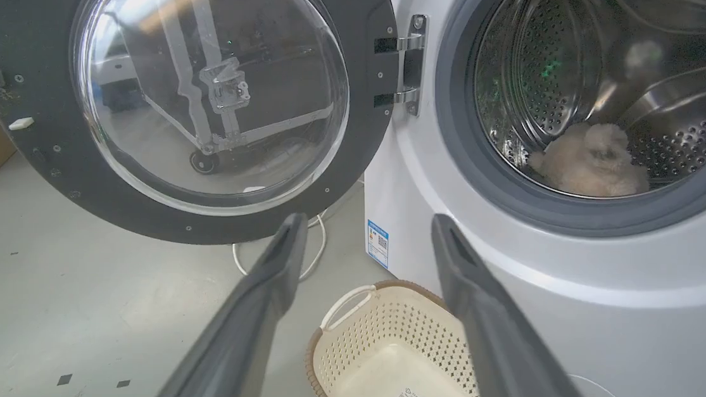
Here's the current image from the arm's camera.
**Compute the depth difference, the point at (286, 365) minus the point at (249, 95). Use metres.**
0.241 m

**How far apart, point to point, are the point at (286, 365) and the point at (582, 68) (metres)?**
0.834 m

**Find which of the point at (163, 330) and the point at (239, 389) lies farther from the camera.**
The point at (163, 330)

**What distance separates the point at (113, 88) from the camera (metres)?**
0.314 m

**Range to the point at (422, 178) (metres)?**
0.538 m

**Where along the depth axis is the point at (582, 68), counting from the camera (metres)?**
0.608 m

